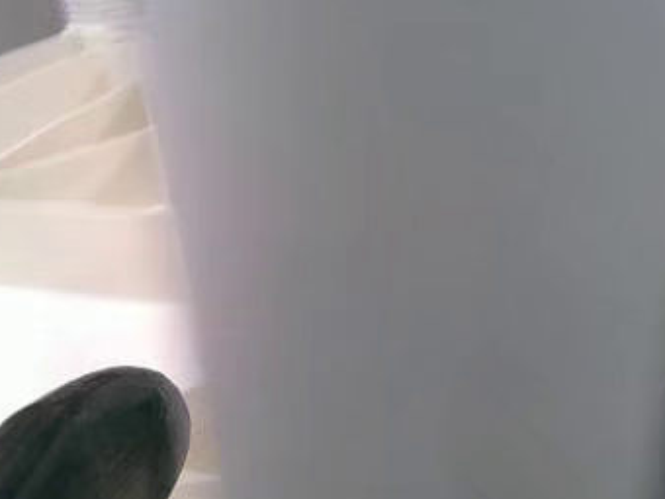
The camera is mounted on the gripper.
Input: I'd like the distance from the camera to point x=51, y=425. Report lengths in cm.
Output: Maybe 7.8 cm.
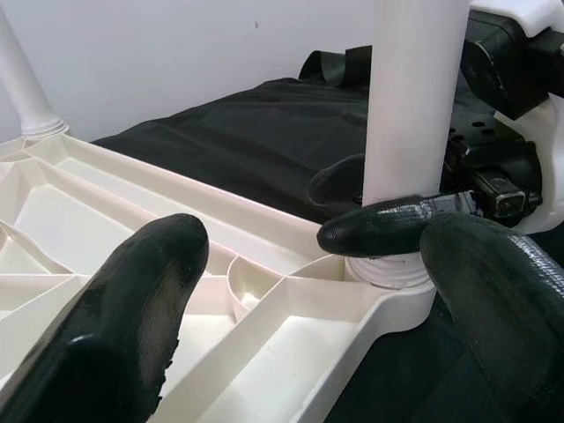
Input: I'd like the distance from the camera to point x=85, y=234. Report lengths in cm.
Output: Maybe 28.2 cm.
